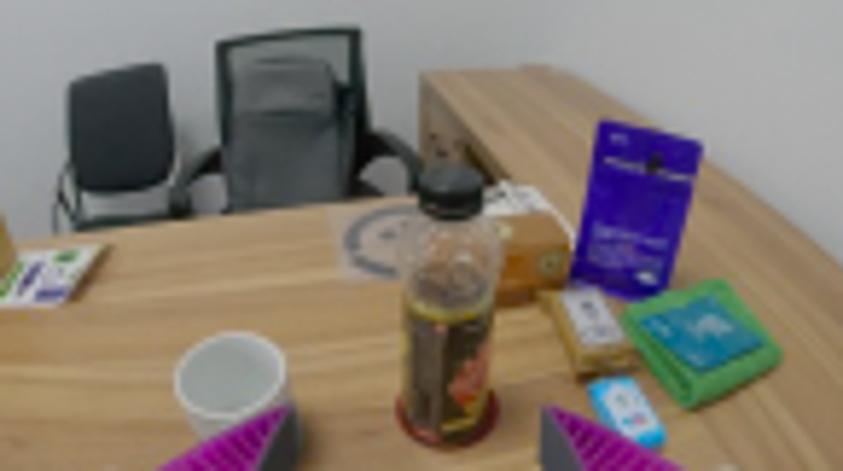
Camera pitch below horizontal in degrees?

32 deg.

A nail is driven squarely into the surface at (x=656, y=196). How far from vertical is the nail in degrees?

81 deg.

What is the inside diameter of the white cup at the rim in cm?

7.7 cm.

